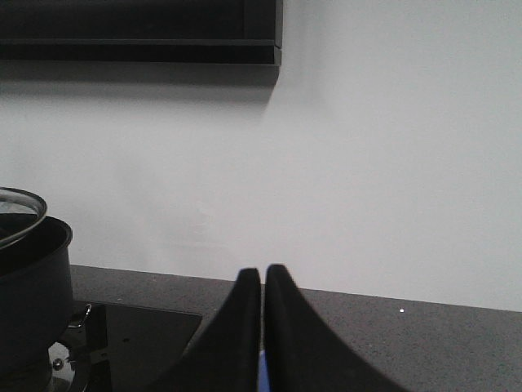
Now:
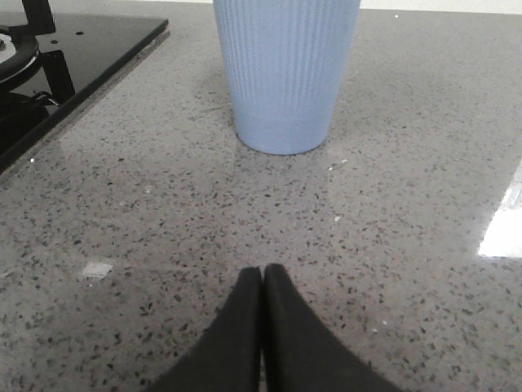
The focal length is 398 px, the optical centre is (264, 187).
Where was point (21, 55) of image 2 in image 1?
[79, 381]
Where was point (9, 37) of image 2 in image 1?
[67, 352]
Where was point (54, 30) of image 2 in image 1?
[106, 344]
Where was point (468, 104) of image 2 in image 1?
out of view
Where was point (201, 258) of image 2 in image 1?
out of view
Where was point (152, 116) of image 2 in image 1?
out of view
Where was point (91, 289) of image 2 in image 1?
out of view
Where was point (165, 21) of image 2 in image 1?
[200, 318]
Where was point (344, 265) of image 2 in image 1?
out of view
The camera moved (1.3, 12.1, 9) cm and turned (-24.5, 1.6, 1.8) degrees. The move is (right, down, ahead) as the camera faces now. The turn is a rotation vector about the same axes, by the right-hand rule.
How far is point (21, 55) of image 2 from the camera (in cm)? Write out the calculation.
Same point in image 1: (79, 381)
Lens distortion: small
Without the rotation = (79, 381) rotated by (24.5, -1.6, -1.8) degrees = (88, 204)
Shift in y = 204 - 55 = 149 px
Pixels from centre = 204 - 187 = 17 px
Depth = (focal length × move down - pixels from centre × move ahead) / shift = (398 × 12.1 - 17 × 9) / 149 = (4815.8 - 153) / 149 = 4662.8 / 149 = 31.3 cm
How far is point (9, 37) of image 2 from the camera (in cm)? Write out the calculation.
Same point in image 1: (67, 352)
Lens distortion: small
Without the rotation = (67, 352) rotated by (24.5, -1.6, -1.8) degrees = (72, 180)
Shift in y = 180 - 37 = 143 px
Pixels from centre = 180 - 187 = -7 px
Depth = (focal length × move down - pixels from centre × move ahead) / shift = (398 × 12.1 - (-7) × 9) / 143 = (4815.8 - (-63)) / 143 = 4878.8 / 143 = 34.1 cm
